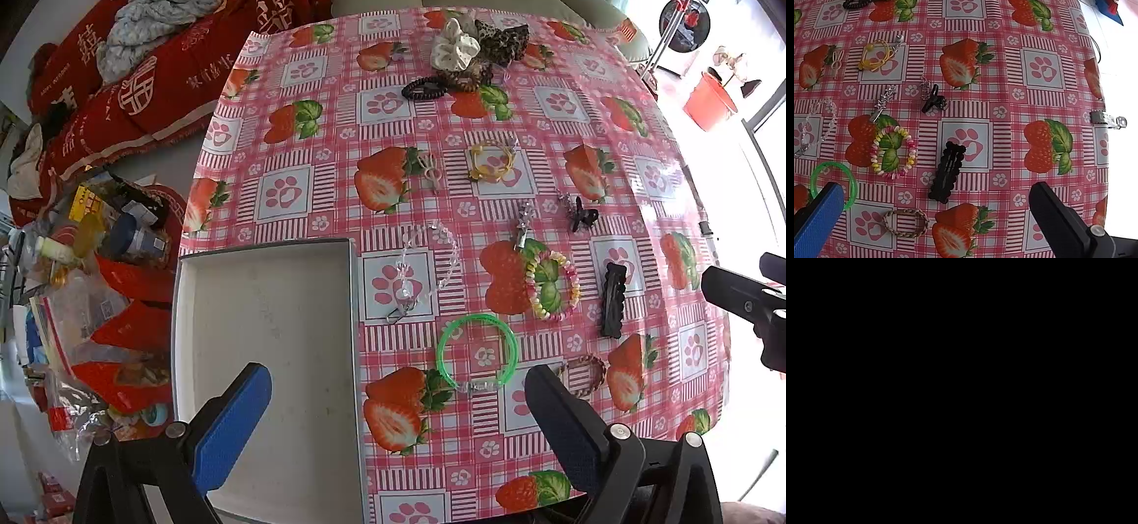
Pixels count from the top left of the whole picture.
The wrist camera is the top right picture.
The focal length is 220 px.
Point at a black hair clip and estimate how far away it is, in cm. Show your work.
Location: (947, 171)
Opposite edges: (937, 201), (957, 144)
Size in the image = √((957 - 937)² + (201 - 144)²) = 60 px
Physical size ≈ 8.0 cm
Depth = focal length × physical size / size in the image = 220 × 8.0 / 60 = 29.3 cm
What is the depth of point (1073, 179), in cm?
27.5
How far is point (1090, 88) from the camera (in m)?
0.306
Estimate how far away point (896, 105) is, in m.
0.311
